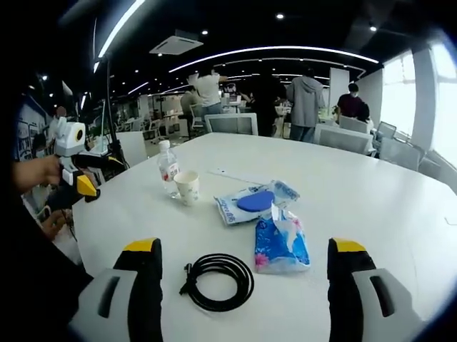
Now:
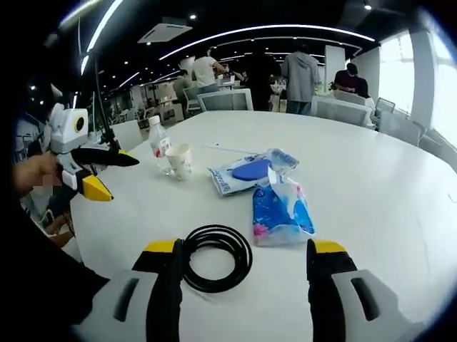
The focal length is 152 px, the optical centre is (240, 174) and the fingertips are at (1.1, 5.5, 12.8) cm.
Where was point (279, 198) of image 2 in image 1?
[280, 232]
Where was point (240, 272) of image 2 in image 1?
[242, 295]
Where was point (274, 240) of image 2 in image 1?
[274, 269]
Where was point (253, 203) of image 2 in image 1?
[256, 234]
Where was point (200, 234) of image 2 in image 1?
[206, 260]
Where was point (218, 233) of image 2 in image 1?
[223, 260]
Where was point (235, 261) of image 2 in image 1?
[238, 286]
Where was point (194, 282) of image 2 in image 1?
[200, 301]
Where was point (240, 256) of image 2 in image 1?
[243, 282]
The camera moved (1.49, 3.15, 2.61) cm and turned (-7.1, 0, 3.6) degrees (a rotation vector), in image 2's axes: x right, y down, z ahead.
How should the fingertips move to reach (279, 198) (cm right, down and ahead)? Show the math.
In image 1: (280, 232)
Lens distortion: too large to triangulate
Depth by eye ≈ 25.5 cm
Right of the camera ≈ 6.7 cm
Down from the camera ≈ 4.2 cm
From the fingertips = (right, down, depth) − fingertips = (6.7, 4.2, 25.5) − (1.1, 5.5, 12.8) = (5.6, -1.3, 12.7) cm
Between the fingers? no
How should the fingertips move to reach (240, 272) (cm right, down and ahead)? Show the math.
In image 1: (242, 295)
Lens distortion: too large to triangulate
Depth by eye ≈ 18.6 cm
Right of the camera ≈ 0.0 cm
Down from the camera ≈ 14.2 cm
From the fingertips = (right, down, depth) − fingertips = (0.0, 14.2, 18.6) − (1.1, 5.5, 12.8) = (-1.1, 8.7, 5.8) cm
Between the fingers? no
